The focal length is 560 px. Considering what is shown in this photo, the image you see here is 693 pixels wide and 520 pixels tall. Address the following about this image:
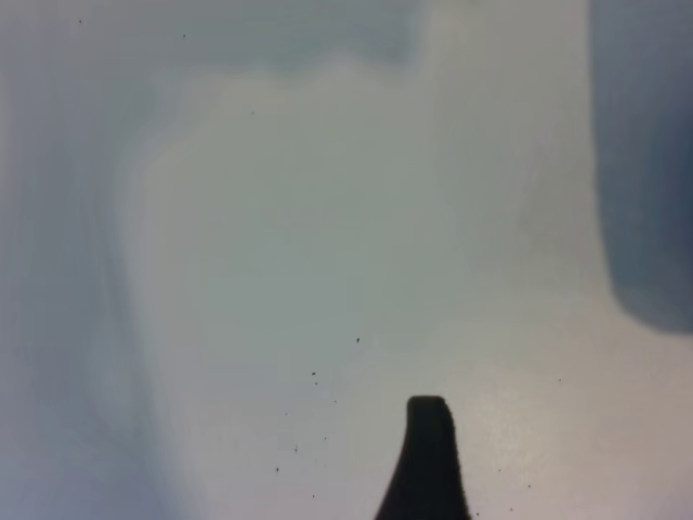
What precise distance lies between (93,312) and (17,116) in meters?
0.098

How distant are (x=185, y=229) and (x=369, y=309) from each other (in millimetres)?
93

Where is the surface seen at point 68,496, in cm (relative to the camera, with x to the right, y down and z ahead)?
(-14.6, 12.9, 28.9)

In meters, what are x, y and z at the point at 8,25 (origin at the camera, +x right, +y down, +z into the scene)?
(-0.157, -0.100, 0.258)

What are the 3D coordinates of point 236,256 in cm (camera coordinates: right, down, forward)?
(-5.4, 0.5, 25.9)

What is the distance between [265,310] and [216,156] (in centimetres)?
7.4

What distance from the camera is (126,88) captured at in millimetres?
255

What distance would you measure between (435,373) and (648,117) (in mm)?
140

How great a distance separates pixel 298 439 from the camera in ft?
0.881

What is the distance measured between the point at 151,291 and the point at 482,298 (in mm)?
155

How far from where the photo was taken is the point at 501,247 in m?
0.244

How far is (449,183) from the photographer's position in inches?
9.57

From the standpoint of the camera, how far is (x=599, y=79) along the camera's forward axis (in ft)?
0.760

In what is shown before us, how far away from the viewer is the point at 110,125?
258mm

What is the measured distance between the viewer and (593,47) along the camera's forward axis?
0.752ft

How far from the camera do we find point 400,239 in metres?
0.248

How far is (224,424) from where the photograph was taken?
10.72 inches

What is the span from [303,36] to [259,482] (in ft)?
0.689
